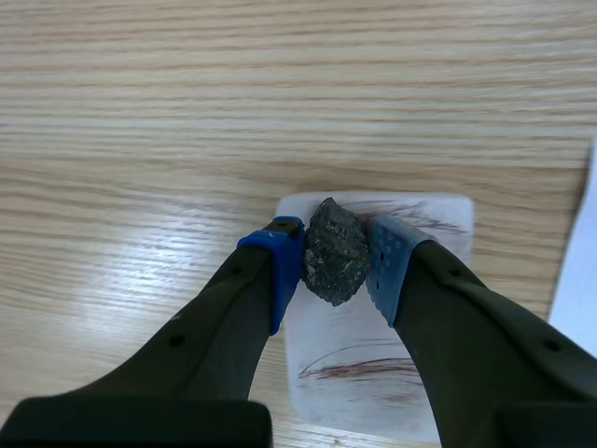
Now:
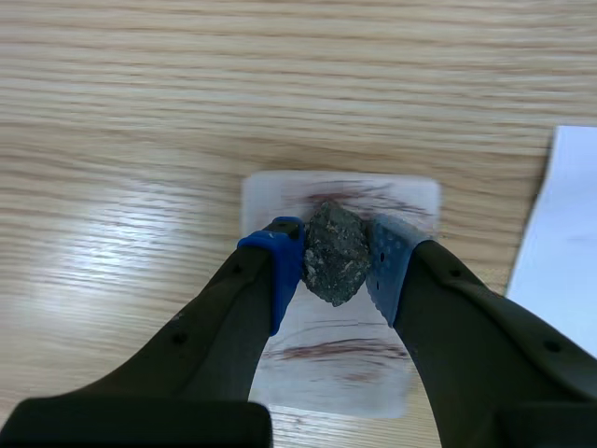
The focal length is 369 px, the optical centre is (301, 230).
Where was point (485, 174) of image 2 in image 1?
[521, 188]
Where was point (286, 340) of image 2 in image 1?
[323, 359]
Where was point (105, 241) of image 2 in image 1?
[148, 263]
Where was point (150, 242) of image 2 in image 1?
[189, 264]
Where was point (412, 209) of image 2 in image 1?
[446, 227]
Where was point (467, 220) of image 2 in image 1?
[504, 236]
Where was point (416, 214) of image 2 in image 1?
[449, 231]
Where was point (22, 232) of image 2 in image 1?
[74, 257]
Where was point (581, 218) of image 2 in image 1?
out of view
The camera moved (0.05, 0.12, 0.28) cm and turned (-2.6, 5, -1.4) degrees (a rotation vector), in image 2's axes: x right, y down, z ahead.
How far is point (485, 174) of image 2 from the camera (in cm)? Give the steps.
Match in image 1: (521, 188)
Lens distortion: small
Without the rotation = (521, 188) rotated by (2.6, -5, 1.4) degrees = (482, 178)
Parallax in y = 178 - 174 = 4 px, too small to triangulate
Estimated depth ≈ 12.0 cm
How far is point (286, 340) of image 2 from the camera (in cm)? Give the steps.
Match in image 1: (323, 359)
Lens distortion: small
Without the rotation = (323, 359) rotated by (2.6, -5, 1.4) degrees = (288, 340)
Parallax in x = 288 - 286 = 2 px, too small to triangulate
Estimated depth ≈ 14.1 cm
